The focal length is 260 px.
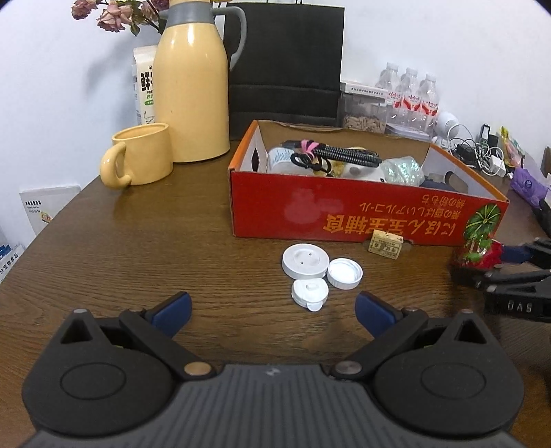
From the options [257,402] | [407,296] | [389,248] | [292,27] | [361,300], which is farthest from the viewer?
[292,27]

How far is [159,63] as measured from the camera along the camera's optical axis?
32.7cm

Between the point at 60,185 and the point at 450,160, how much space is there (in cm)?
113.9

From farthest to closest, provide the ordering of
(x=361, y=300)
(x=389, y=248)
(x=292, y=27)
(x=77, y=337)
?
(x=292, y=27)
(x=389, y=248)
(x=361, y=300)
(x=77, y=337)

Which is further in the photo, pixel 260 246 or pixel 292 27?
pixel 292 27

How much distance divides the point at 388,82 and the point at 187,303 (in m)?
0.683

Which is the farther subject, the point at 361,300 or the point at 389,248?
the point at 389,248

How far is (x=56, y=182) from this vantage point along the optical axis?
2.256 ft

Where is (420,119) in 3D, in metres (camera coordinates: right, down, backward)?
(0.398, -0.300, -0.570)

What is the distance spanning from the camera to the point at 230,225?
27.1 centimetres

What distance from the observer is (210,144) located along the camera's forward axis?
0.421 metres

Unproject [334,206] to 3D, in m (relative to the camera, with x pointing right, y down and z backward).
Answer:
(0.054, -0.021, -0.226)

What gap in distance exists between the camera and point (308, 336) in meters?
0.166

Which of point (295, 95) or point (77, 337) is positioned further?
point (295, 95)

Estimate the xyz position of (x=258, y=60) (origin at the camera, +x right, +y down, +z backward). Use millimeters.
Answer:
(-32, -357, -458)

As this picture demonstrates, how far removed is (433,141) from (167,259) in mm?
749

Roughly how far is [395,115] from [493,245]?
505mm

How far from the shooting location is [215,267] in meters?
0.218

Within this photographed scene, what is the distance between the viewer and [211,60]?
347 mm

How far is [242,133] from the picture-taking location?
1.779ft

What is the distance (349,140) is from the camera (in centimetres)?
40.9

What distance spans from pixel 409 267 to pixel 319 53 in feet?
1.510

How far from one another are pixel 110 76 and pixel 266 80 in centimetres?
46.3
